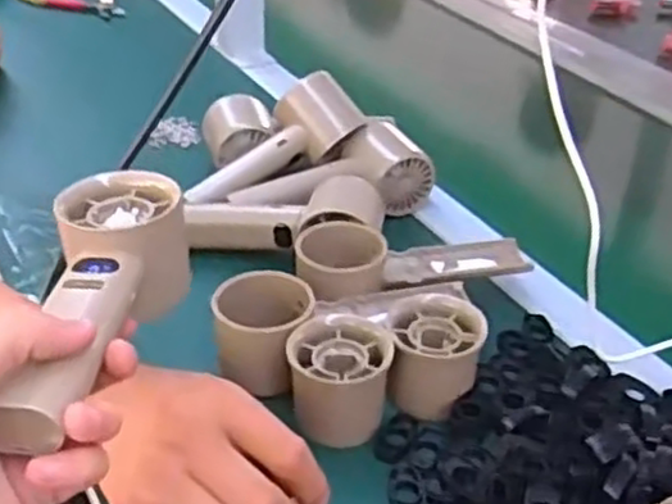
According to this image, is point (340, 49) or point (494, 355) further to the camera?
point (340, 49)

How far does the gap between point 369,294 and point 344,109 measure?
0.191m

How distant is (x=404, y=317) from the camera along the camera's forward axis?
49.6 centimetres

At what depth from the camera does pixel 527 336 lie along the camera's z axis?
54.4 cm

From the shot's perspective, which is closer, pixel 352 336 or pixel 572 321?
pixel 352 336

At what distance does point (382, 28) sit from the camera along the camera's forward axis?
2.600 m

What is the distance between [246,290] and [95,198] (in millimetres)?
121

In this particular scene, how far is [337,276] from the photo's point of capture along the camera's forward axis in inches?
21.24

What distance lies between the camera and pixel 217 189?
638mm

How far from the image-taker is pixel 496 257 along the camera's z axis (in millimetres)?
579

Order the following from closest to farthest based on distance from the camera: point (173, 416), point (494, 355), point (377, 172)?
point (173, 416), point (494, 355), point (377, 172)

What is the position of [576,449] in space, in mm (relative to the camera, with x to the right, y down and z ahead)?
(130, 107, 460)

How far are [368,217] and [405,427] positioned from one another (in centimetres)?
17.4

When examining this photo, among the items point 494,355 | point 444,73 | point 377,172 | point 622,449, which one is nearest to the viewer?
point 622,449

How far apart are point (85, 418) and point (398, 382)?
0.213 metres

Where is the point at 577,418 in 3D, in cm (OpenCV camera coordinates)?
(13.6, 9.4, 47.9)

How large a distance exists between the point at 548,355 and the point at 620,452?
0.090 meters

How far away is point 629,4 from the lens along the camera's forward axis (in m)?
1.093

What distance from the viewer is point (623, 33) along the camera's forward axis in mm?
1136

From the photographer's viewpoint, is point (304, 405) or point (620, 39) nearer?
point (304, 405)

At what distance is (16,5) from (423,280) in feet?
2.359

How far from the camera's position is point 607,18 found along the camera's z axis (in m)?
1.107

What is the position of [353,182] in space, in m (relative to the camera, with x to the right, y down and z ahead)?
(0.012, -0.049, 0.620)
